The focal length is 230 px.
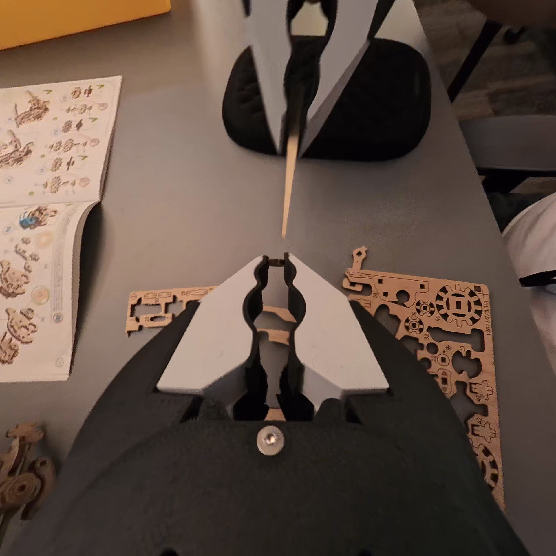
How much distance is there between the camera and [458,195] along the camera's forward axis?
0.627 feet

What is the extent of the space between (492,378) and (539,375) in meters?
0.03

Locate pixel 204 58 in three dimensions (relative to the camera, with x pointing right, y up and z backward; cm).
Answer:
(-7.9, 23.7, -25.1)

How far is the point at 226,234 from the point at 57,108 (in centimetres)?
23.9

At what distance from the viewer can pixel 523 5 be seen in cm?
21.1

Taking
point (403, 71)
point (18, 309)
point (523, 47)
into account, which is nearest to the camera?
point (18, 309)

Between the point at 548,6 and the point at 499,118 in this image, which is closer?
the point at 548,6

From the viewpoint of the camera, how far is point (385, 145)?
0.19 m

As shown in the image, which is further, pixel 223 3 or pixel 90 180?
pixel 223 3

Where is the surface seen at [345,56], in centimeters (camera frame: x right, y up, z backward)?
(3.6, 11.7, -12.3)

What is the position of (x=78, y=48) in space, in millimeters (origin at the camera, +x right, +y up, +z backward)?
(-229, 264, -268)

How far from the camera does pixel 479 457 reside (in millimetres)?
143

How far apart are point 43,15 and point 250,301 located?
0.41 metres

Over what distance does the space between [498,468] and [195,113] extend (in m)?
0.36

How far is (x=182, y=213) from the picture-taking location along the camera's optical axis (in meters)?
0.20

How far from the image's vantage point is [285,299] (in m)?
0.18

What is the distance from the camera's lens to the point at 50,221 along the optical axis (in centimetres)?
19.1

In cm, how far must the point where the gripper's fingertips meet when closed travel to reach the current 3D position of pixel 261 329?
5.7

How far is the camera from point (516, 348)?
0.519 feet

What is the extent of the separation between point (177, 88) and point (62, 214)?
16.9 centimetres

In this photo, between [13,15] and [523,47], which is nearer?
[13,15]

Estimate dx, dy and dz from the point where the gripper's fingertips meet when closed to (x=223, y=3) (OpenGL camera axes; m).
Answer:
(-0.063, 0.306, -0.120)

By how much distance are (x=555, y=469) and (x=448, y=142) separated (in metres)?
0.24

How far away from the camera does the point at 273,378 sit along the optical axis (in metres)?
0.16

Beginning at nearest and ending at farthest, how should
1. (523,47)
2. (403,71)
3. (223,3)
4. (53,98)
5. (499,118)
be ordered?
(403,71), (53,98), (223,3), (499,118), (523,47)

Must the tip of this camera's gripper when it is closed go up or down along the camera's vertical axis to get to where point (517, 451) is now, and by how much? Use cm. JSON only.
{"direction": "down", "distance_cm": 12.1}

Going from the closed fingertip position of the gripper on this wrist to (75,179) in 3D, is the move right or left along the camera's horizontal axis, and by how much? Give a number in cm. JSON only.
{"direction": "left", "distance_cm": 18.7}
